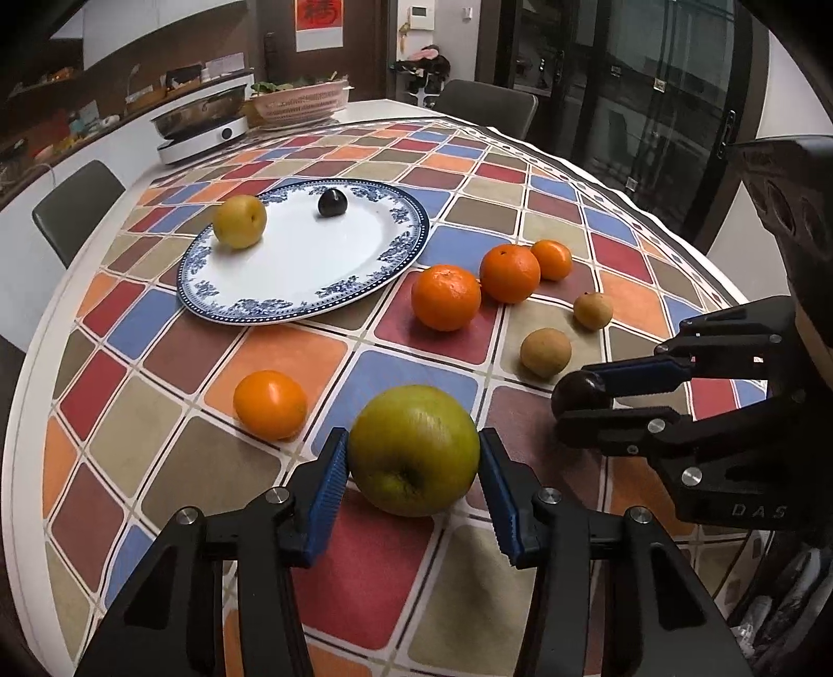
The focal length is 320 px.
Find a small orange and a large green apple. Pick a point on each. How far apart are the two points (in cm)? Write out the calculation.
Small orange: at (443, 292), depth ≈ 16.7 cm
Large green apple: at (412, 445), depth ≈ 9.5 cm
Gap in the image plane ≈ 6.3 cm
Depth gap = 16.7 - 9.5 = 7.2 cm
Straight-line distance = √(gap in the image plane² + depth gap²) = √(6.3² + 7.2²) = 9.6 cm
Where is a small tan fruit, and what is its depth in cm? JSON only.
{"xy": [545, 351], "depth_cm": 15.8}
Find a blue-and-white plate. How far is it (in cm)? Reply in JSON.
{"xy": [311, 264], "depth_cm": 22.5}
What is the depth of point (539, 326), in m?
0.196
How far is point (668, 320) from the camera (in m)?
0.211
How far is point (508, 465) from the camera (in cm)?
9.1
